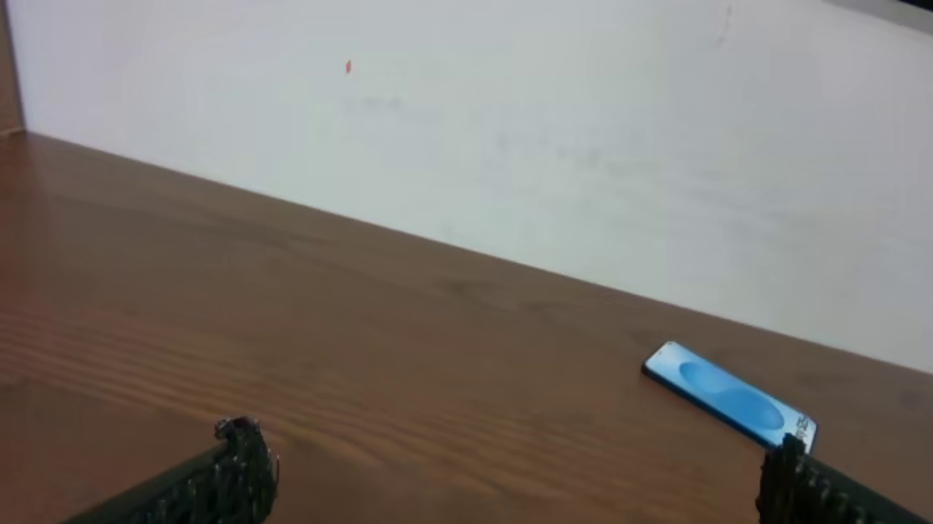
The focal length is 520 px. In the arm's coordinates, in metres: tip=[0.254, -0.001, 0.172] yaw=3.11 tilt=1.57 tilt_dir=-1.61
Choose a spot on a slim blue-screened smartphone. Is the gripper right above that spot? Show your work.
Slim blue-screened smartphone: at (739, 403)
Spot straight below the gripper: below the image
Error right in the image ≈ 0.259 m
Error up in the image ≈ 0.307 m
Image right, in the arm's axes = (cos(yaw), sin(yaw)) = (cos(3.11), sin(3.11)) = (-1.000, 0.032)
Image up, in the arm's axes = (-sin(yaw), cos(yaw)) = (-0.032, -1.000)
Move = error right * image right + error up * image up = 0.259 * (-1.000, 0.032) + 0.307 * (-0.032, -1.000) = (-0.269, -0.299) m
Goal = tip + move = (0.254, -0.001) + (-0.269, -0.299) = (-0.015, -0.300) m
Length of the move = sqrt((-0.269)^2 + (-0.299)^2) = 0.402 m
Lined up (within 0.02 m)? 0.402 >= 0.02, so no
